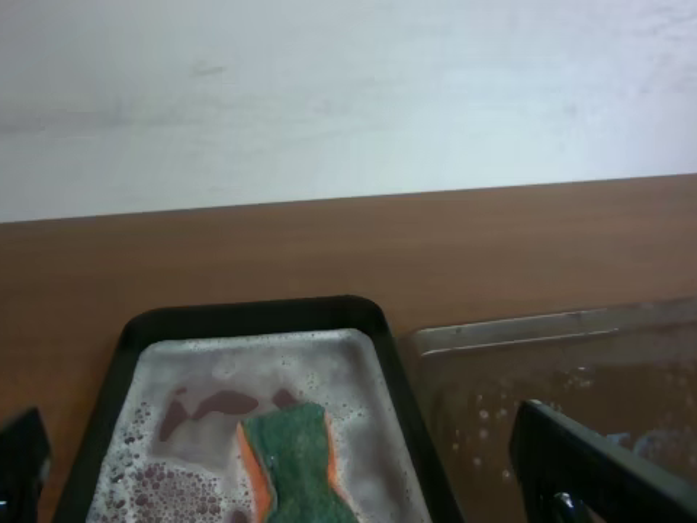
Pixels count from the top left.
Question: Is the green-and-orange sponge seen at (294, 465) less than 9 inches from where the fingers end?
Answer: Yes

Question: The black tray seen at (254, 315): left or right of the hand?
Answer: left

Question: Would the hand remain short of the wet brown tray seen at (607, 363) following a 20 inches forward move along its axis?
Answer: No

Question: Determine the axial distance between the fingertips and the black tray seen at (254, 315). Report lengths in inches.
Answer: 9.4

Question: Is the wet brown tray seen at (607, 363) leftward or rightward of the gripper?
Answer: right

